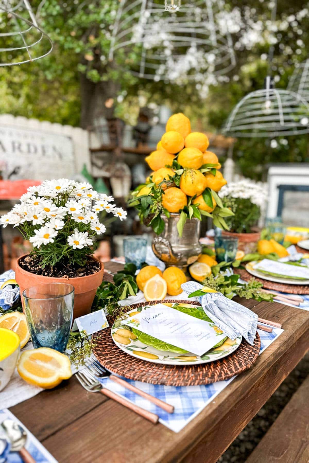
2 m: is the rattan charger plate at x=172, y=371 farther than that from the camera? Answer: no
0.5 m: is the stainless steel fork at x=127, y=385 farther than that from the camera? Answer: yes
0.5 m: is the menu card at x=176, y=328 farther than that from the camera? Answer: yes
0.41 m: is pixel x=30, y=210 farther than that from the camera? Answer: yes
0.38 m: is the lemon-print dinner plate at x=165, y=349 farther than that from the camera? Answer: yes
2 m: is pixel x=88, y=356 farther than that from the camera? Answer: no
